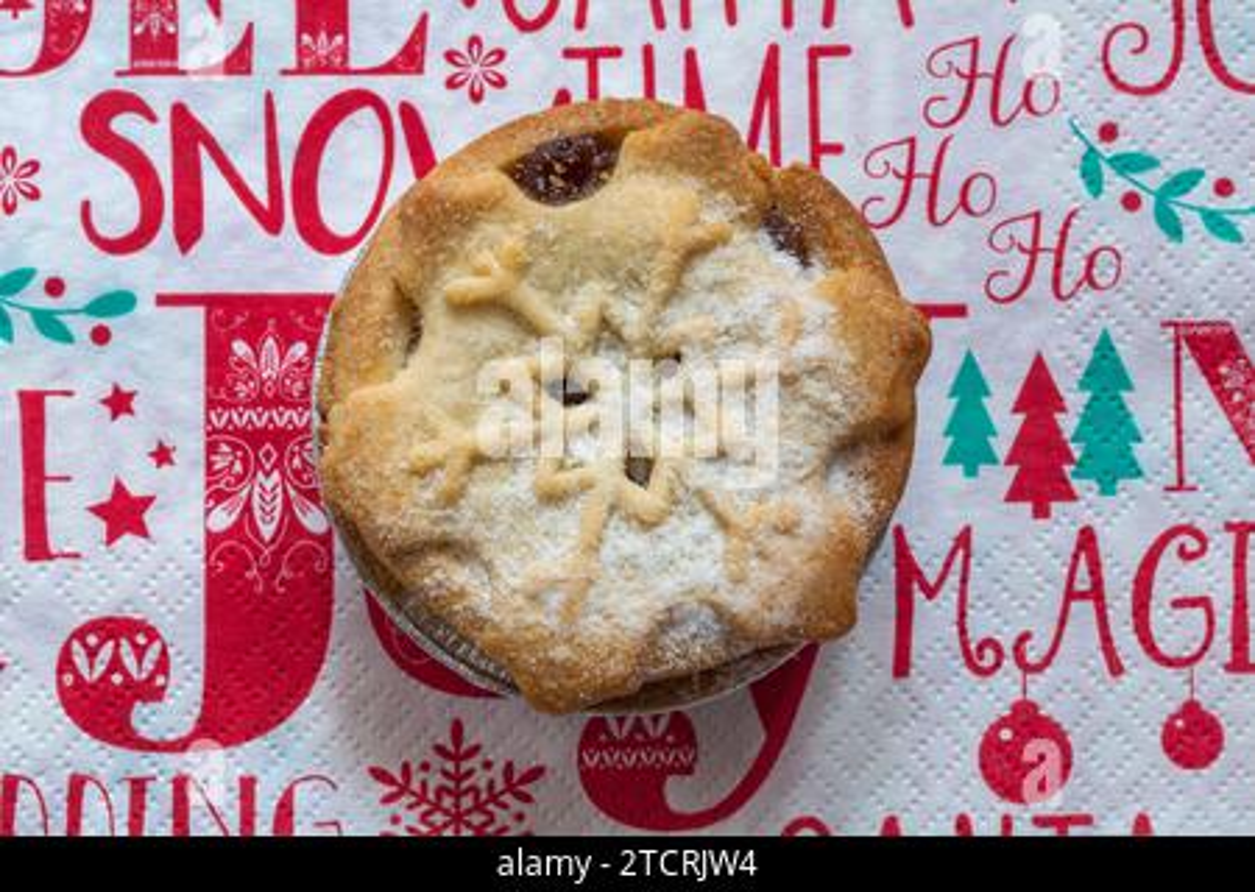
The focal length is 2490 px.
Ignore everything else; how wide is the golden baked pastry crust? Maybe 7.4 centimeters.
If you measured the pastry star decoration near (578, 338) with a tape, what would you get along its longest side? I'd say 4.9 centimeters.
